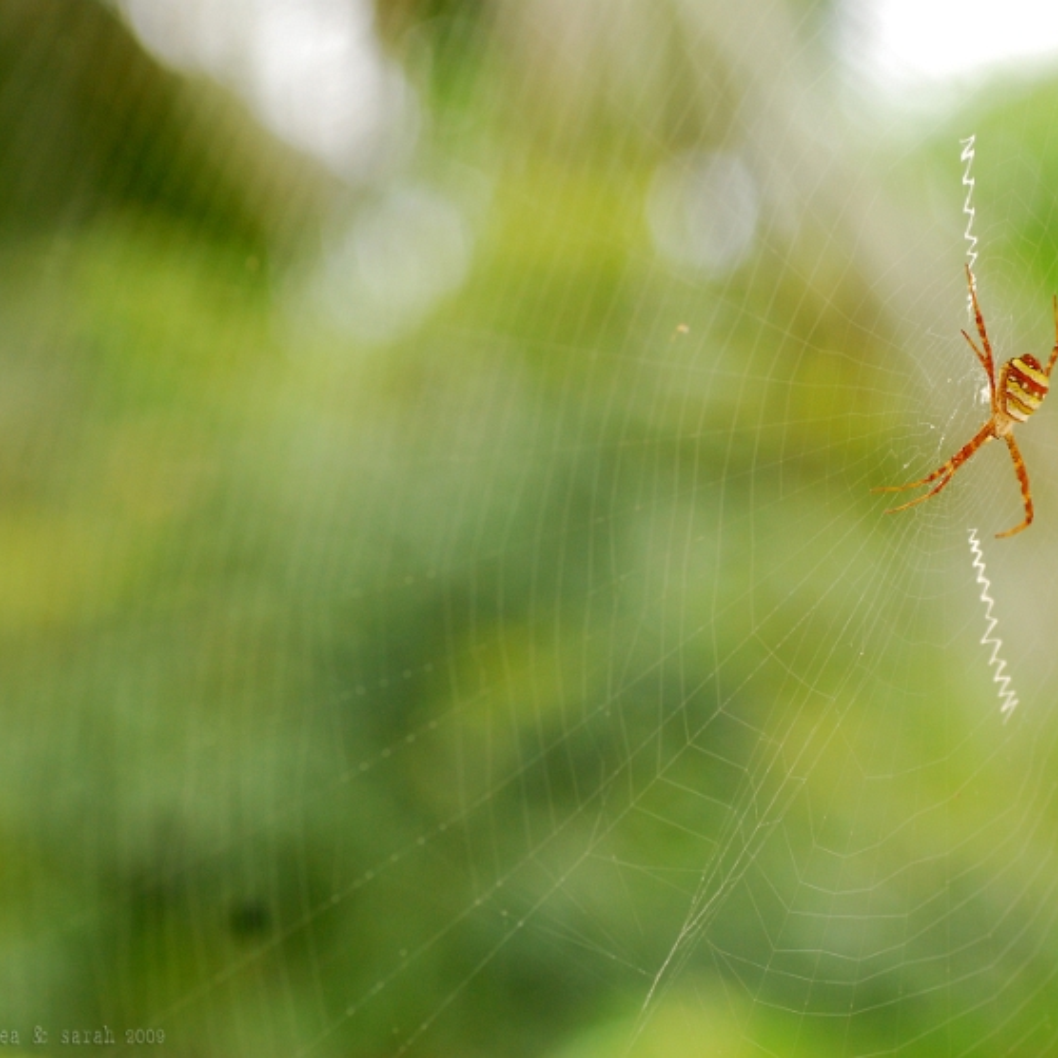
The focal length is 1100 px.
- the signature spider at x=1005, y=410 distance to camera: 12.1 cm
